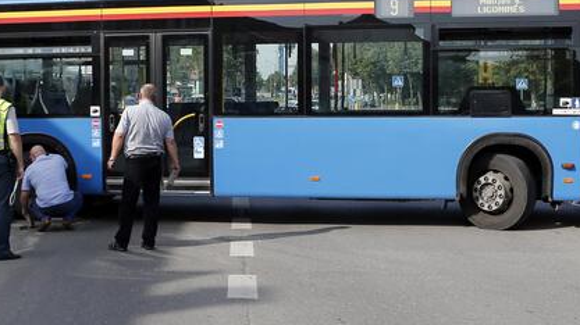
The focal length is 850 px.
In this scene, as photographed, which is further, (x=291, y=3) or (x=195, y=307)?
(x=291, y=3)

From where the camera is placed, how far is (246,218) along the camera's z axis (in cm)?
1179

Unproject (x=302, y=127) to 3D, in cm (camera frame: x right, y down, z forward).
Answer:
(15, -45, 1080)

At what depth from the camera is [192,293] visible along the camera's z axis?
22.9 feet

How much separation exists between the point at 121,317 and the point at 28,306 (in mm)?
842

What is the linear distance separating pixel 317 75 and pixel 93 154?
3136 mm

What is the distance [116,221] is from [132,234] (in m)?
1.26

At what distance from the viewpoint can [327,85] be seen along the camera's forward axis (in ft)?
35.6

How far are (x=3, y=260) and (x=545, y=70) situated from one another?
22.2 ft

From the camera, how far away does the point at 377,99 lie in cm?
1078

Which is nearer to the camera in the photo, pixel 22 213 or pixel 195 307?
pixel 195 307

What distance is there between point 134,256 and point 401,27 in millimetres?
4516

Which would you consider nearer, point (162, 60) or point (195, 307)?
point (195, 307)

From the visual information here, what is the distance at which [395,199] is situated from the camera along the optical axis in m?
10.9

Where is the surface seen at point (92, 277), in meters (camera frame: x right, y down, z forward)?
(-1.79, 1.04, 7.59)

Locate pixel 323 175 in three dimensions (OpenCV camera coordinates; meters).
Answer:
(0.41, 0.16, 10.82)

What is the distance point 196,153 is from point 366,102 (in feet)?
7.47

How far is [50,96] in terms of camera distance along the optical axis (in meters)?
11.2

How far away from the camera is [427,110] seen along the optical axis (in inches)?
421

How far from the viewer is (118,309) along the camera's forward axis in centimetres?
642

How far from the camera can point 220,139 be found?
10.9 meters
